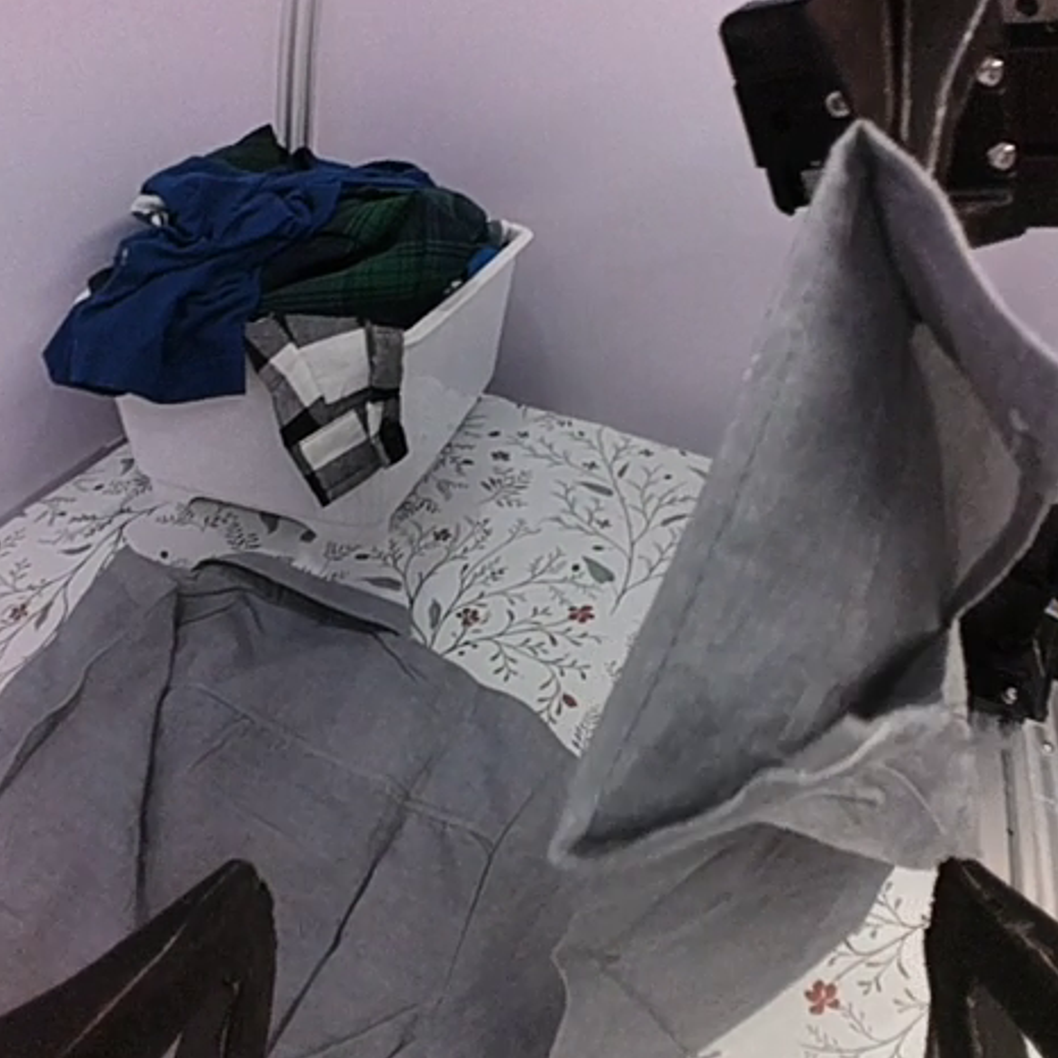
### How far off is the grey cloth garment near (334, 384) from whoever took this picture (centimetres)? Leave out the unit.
42.0

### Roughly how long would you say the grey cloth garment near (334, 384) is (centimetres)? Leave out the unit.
11.0

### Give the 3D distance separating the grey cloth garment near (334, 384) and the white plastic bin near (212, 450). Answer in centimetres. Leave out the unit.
14.6

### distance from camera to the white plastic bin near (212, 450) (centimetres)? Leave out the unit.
49.7

